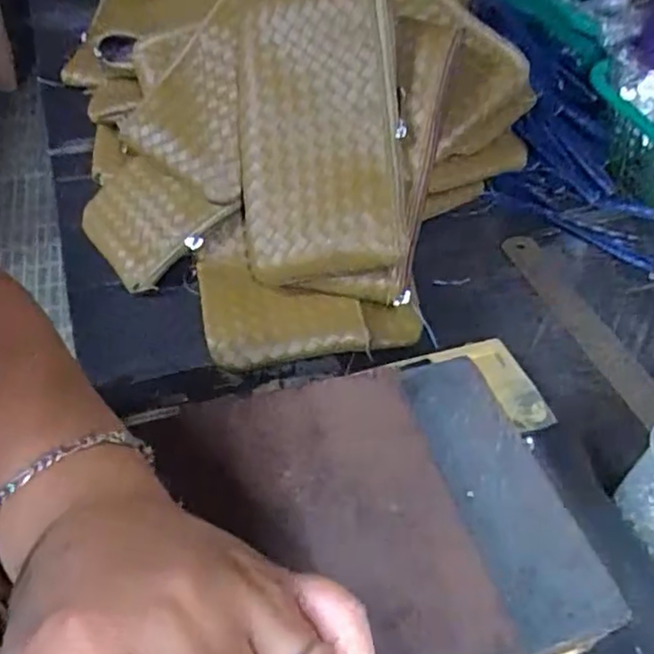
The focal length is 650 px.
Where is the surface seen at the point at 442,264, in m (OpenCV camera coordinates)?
(0.093, -0.051, 0.538)

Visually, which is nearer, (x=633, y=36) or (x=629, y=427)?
(x=629, y=427)

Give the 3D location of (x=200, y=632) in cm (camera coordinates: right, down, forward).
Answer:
(-2.5, 6.0, 12.8)

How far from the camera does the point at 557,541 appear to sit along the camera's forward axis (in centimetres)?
29.5

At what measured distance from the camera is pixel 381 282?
45.1cm

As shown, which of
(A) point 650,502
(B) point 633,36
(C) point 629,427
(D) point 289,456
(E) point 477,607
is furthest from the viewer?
(B) point 633,36

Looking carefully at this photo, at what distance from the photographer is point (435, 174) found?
0.48 metres

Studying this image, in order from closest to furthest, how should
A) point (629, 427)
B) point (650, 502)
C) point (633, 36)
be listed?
point (650, 502) → point (629, 427) → point (633, 36)

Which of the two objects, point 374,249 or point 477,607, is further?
point 374,249

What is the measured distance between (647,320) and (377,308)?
21.3 centimetres

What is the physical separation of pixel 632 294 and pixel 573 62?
0.810 ft

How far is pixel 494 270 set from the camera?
21.32 inches

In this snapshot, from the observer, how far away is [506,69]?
0.49 metres

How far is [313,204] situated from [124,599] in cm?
33.8

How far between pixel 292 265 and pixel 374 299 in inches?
2.54

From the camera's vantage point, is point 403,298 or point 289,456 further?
point 403,298

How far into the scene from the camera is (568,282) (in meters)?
0.54

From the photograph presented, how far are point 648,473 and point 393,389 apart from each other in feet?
0.63

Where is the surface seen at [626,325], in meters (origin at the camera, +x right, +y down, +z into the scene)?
(0.226, -0.001, 0.509)

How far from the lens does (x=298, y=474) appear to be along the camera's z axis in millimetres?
282

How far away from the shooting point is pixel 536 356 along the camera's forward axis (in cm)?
48.0

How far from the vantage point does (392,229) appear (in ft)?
1.39

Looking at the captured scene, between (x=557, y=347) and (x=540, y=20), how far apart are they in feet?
1.27
